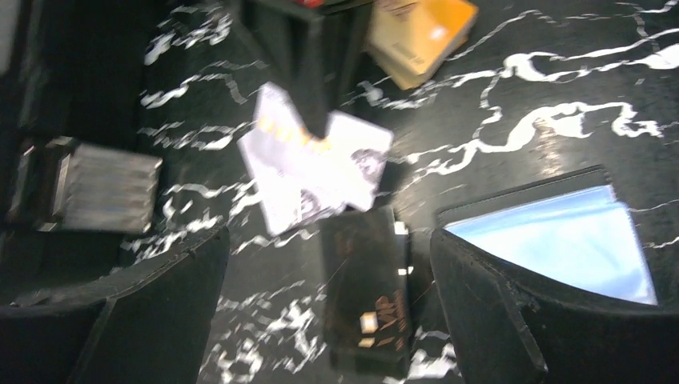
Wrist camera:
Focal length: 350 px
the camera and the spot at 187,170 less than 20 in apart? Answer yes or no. yes
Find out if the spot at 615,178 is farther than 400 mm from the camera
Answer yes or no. no
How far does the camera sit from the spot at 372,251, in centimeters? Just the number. 23.1
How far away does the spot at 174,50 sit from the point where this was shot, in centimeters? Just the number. 33.1
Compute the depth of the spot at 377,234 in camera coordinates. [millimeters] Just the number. 231
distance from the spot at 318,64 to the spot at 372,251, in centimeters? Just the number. 12.2
